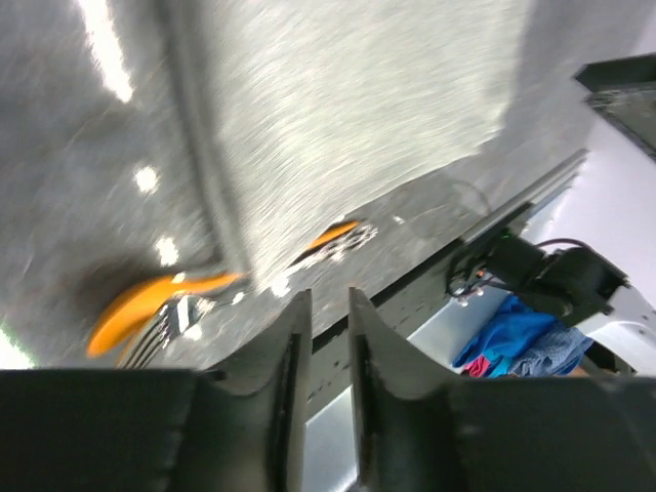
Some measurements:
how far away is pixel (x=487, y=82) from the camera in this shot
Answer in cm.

31 cm.

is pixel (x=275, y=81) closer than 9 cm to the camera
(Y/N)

N.

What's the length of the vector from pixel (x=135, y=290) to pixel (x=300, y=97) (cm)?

12 cm.

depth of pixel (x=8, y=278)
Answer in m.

0.14 m.

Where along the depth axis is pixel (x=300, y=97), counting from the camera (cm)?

19 cm.

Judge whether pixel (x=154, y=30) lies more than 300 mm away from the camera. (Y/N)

N.

